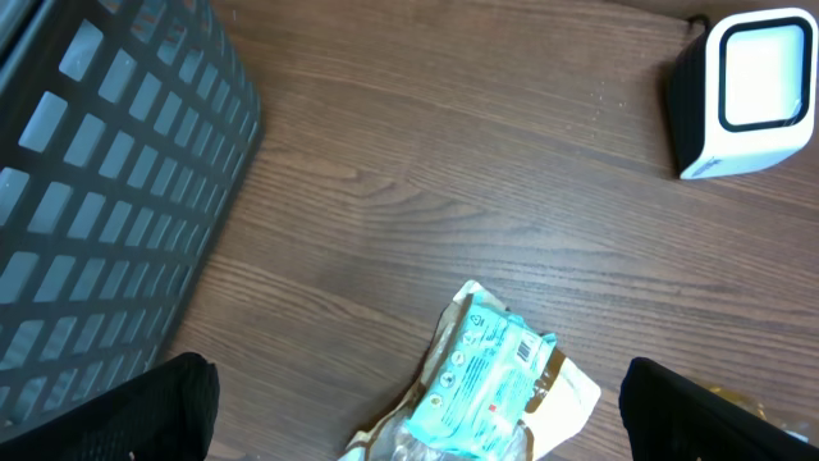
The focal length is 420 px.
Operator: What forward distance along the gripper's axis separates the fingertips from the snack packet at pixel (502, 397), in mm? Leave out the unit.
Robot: 169
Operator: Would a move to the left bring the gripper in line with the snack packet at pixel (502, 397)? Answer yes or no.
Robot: No
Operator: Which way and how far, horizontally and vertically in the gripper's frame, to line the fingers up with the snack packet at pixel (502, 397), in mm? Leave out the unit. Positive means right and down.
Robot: (73, 193)
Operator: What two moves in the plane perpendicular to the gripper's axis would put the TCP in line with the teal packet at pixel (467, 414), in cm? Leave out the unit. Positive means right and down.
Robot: (4.5, 20.3)
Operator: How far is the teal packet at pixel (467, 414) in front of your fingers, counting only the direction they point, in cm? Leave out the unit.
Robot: 16.2
